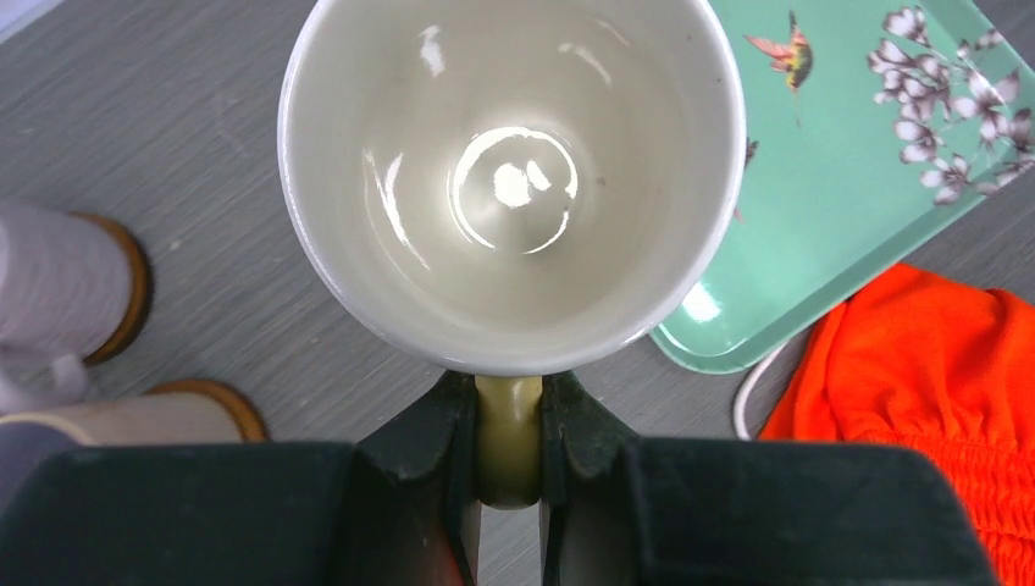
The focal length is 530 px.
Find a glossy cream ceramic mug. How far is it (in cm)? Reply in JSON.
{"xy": [512, 139], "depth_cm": 13.5}
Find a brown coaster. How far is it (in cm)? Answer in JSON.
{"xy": [242, 412], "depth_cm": 34.6}
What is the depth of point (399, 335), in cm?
9.5
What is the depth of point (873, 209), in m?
0.353
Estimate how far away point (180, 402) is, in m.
0.316
